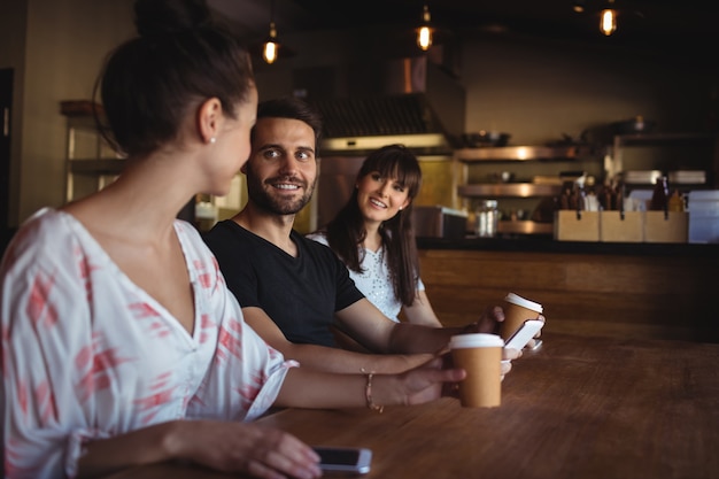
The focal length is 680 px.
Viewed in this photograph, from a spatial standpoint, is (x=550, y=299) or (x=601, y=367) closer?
(x=601, y=367)

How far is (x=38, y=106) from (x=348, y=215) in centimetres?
449

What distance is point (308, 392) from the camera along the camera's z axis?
1.29m

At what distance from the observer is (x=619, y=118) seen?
23.7 feet

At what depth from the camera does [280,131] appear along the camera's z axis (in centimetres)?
204

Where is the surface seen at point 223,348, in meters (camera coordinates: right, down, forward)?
(-0.25, 0.20, 1.24)

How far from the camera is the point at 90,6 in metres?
6.83

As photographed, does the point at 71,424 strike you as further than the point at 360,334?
No

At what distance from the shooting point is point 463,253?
3.95m

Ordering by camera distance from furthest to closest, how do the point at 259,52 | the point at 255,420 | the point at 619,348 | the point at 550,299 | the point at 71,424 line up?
the point at 259,52 → the point at 550,299 → the point at 619,348 → the point at 255,420 → the point at 71,424

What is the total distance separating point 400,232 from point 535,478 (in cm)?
220

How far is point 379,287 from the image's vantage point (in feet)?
9.34

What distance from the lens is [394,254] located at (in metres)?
2.99

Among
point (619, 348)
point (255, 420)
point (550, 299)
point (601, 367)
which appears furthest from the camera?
point (550, 299)

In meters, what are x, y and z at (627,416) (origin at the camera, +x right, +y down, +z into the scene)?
(0.51, 0.33, 1.28)

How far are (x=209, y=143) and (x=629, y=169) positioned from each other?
6670 millimetres

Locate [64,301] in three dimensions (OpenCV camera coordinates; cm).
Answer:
(-41, 9, 95)

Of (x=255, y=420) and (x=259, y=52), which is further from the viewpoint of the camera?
(x=259, y=52)

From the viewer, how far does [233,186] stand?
7.43 meters

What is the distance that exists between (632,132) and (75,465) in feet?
21.9

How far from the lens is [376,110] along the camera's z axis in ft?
24.2

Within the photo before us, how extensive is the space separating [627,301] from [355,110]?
14.9 ft

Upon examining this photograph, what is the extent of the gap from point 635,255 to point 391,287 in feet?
4.79
